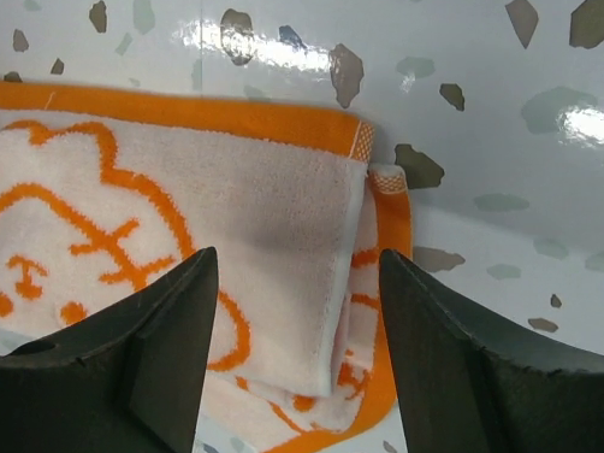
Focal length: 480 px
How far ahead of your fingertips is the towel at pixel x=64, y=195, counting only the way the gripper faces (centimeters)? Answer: 3.4 centimetres.
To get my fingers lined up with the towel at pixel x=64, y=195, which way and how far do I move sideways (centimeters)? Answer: Left 8.8 centimetres.
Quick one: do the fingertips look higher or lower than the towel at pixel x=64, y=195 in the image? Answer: Lower.
